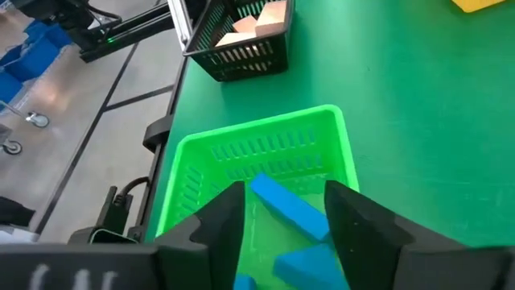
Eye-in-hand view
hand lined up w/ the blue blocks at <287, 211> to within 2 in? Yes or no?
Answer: Yes.
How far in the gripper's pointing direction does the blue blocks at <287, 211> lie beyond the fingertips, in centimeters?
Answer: 3.8
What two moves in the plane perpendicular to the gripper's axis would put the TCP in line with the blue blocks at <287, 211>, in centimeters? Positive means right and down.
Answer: (0.7, 3.6)
